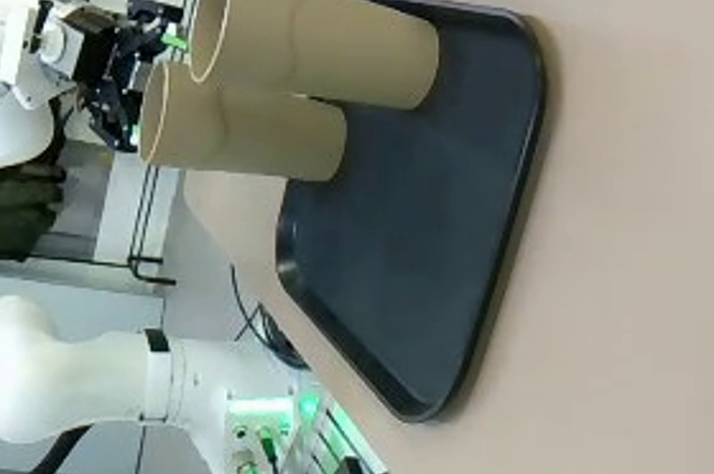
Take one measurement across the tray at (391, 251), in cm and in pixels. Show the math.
Real size ≈ 26.4 cm
Edge pixels: (352, 366), (467, 6)
Size in the image = √((467 - 352)² + (366 - 6)²) = 378 px
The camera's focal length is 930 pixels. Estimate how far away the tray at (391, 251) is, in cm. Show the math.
Depth = focal length × real size / size in the image = 930 × 26.4 / 378 = 65.0 cm
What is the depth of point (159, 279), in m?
4.659
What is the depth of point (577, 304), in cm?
45.1
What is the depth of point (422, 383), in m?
0.585
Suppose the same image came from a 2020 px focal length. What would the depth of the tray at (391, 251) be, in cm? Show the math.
Depth = focal length × real size / size in the image = 2020 × 26.4 / 378 = 141.1 cm
